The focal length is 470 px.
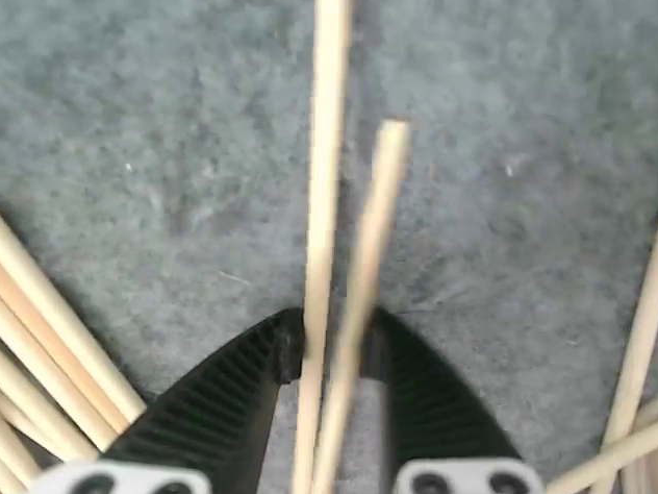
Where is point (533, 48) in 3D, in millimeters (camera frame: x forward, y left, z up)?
(90, -40, 38)

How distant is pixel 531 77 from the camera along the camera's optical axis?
9.3 cm

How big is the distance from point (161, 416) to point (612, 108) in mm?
107

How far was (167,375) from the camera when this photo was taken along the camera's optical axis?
12.6 cm

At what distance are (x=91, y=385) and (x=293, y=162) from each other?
79 mm

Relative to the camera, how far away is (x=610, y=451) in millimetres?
135

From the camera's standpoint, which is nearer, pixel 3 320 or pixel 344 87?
pixel 344 87

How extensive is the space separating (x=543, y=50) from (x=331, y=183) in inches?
1.93

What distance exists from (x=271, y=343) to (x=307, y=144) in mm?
45

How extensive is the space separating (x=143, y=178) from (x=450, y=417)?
8.0 centimetres

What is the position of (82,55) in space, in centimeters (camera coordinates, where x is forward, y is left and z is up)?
(9.2, 4.7, 3.7)

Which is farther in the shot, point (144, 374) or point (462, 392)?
point (144, 374)

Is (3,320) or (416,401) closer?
(416,401)

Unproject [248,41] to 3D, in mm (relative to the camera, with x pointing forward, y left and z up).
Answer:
(91, 15, 39)

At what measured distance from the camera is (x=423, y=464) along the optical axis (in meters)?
0.076

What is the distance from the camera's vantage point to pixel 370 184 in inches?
4.03

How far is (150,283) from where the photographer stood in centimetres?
11.4

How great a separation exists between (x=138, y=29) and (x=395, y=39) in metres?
0.049

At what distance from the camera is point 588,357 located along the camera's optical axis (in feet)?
0.400

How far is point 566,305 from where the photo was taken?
0.115 m

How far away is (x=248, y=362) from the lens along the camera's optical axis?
10.2cm
